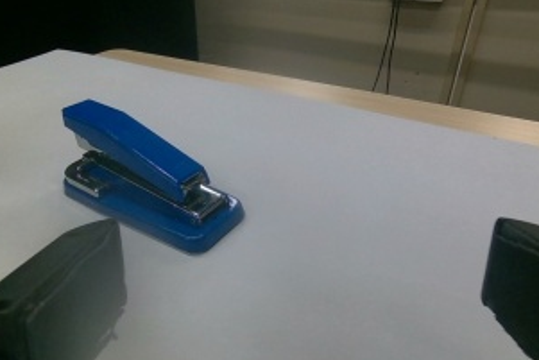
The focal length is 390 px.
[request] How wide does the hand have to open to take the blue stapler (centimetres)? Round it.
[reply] I'd estimate 6 centimeters.
